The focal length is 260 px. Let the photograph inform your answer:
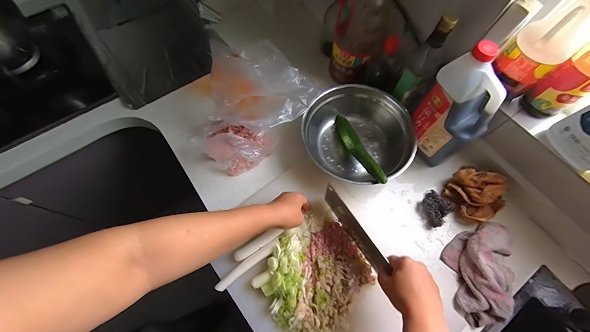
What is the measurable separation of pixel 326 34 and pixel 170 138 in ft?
1.679

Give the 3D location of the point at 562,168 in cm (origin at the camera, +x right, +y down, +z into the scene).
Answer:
(57.8, 0.4, 56.4)

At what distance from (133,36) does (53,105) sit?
34.0 cm

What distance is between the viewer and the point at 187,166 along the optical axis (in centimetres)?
63.3

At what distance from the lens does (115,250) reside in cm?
28.3

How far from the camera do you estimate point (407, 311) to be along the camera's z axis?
1.156 ft

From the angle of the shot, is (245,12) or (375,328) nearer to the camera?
(375,328)

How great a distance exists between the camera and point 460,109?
0.504 meters

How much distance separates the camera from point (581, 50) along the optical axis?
448 mm

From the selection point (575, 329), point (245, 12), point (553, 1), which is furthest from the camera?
point (245, 12)

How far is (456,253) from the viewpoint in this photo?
0.552m

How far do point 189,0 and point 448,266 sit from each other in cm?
103.6

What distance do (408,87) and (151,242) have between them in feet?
1.905

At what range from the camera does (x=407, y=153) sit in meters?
0.561

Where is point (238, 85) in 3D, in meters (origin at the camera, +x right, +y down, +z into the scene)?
(-0.112, -0.159, 0.511)

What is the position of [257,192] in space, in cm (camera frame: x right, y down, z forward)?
(-8.7, 6.2, 60.0)

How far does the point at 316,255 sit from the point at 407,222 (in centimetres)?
22.4

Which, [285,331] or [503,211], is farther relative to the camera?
[503,211]

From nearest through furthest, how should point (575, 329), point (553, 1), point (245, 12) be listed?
point (553, 1)
point (575, 329)
point (245, 12)

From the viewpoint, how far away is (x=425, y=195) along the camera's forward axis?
59.7 cm

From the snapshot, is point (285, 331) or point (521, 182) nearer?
point (285, 331)

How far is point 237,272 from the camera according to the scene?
1.680 feet

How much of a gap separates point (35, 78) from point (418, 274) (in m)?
1.125
